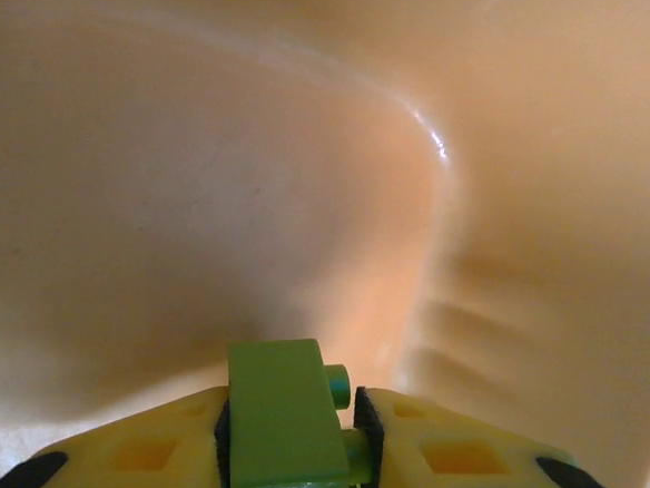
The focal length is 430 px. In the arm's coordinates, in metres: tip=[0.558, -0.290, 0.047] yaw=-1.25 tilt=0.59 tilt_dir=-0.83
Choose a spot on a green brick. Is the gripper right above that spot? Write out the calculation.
Green brick: pixel (277, 407)
Spot straight below the gripper: (299, 409)
Error right in the image: about -0.010 m
Error up in the image: about 0.009 m
Image right, in the arm's axes = (cos(yaw), sin(yaw)) = (cos(-1.25), sin(-1.25)) = (0.315, -0.949)
Image up, in the arm's axes = (-sin(yaw), cos(yaw)) = (0.949, 0.315)
Move = error right * image right + error up * image up = -0.010 * (0.315, -0.949) + 0.009 * (0.949, 0.315) = (0.005, 0.012) m
Goal = tip + move = (0.558, -0.290) + (0.005, 0.012) = (0.563, -0.278) m
Distance to move = sqrt(0.005^2 + 0.012^2) = 0.013 m
Lined up (within 0.02 m)? 0.013 < 0.02, so yes
